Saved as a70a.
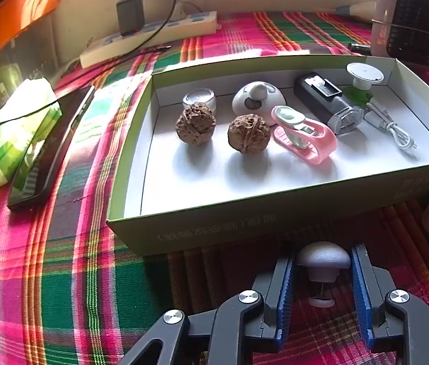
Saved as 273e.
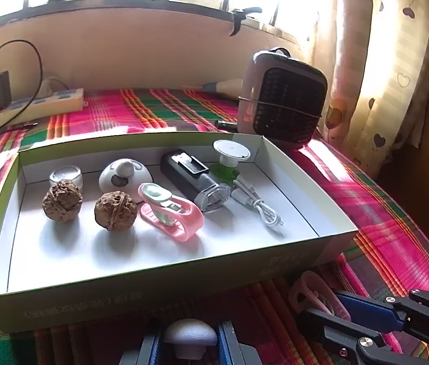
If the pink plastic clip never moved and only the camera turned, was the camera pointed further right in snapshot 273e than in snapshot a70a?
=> Yes
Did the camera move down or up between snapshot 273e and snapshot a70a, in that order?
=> Down
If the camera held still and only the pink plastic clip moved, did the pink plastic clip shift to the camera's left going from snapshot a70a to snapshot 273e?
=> Yes
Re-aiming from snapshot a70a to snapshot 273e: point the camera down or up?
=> Up
